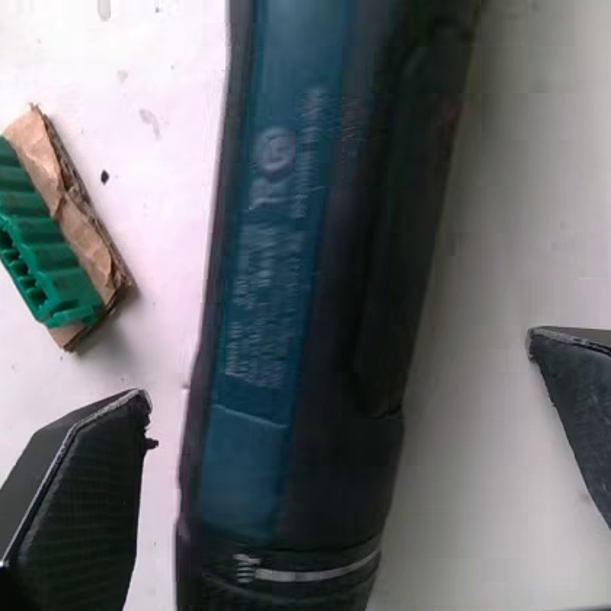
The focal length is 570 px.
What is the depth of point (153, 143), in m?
0.115
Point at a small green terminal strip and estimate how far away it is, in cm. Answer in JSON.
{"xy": [22, 232], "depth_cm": 11.8}
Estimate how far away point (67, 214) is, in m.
0.124
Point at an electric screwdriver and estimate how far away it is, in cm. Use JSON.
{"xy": [345, 88], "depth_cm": 7.4}
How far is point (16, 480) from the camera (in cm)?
7.1
